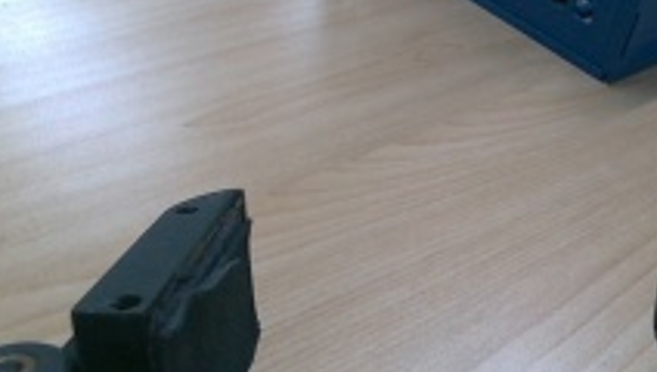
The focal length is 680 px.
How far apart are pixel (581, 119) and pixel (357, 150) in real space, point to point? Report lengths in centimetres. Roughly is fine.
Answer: 11 cm
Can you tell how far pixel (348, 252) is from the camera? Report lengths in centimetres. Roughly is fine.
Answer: 24 cm
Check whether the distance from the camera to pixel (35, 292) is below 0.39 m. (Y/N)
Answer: Y
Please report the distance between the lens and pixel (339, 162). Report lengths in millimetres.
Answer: 282 mm
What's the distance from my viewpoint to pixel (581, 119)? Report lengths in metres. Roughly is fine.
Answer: 0.32 m
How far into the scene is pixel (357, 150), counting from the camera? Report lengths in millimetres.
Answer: 289 mm
